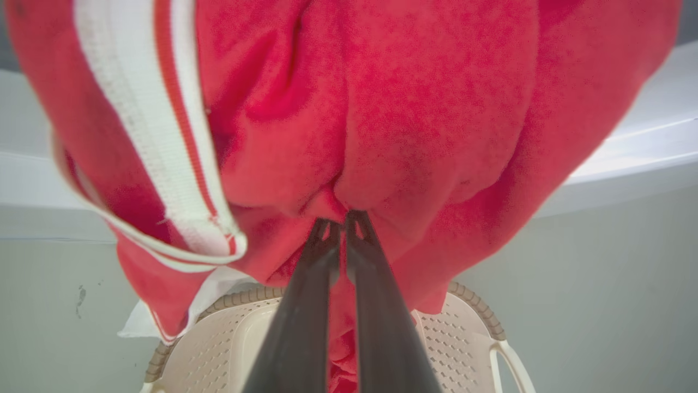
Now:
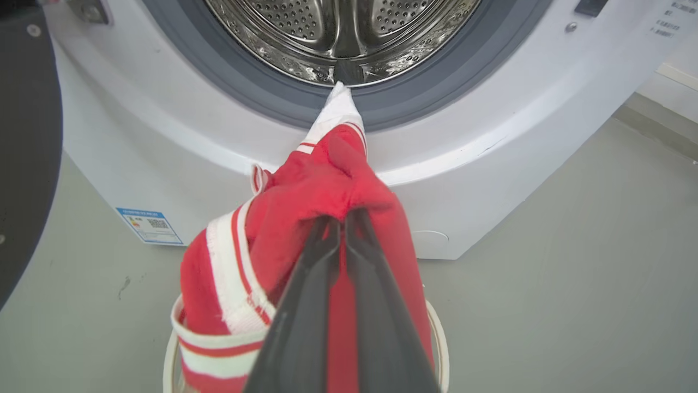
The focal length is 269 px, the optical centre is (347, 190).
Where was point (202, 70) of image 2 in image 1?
out of view
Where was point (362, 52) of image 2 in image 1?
out of view
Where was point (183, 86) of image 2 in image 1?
out of view
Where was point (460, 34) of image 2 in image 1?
out of view
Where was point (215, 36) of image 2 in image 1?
out of view
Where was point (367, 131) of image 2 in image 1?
hidden
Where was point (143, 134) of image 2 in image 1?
out of view
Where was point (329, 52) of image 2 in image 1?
out of view
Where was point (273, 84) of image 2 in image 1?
out of view
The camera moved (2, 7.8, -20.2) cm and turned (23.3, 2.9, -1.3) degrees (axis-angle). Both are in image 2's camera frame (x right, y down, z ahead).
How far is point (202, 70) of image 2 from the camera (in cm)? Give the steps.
Same point in image 1: out of view, so can't triangulate
Estimated depth ≈ 25.5 cm
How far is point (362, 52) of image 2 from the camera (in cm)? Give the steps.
Same point in image 1: out of view, so can't triangulate
Estimated depth ≈ 61.8 cm
